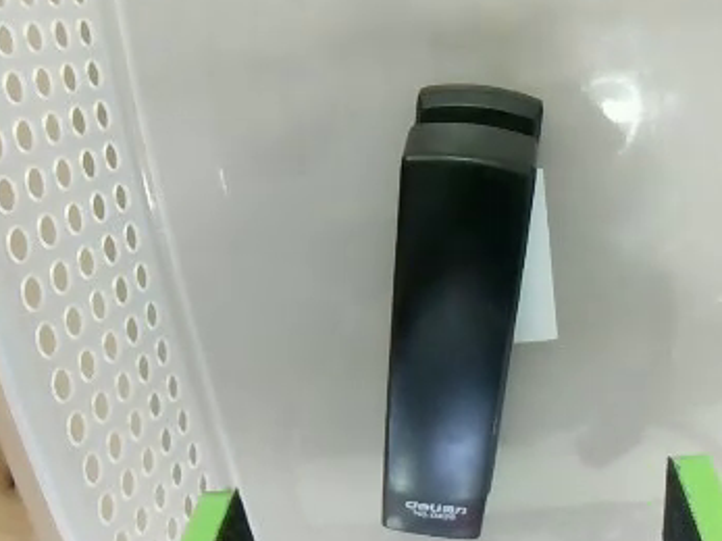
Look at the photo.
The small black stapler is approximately 28 millimetres in width.
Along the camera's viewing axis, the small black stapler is 167 millimetres out.
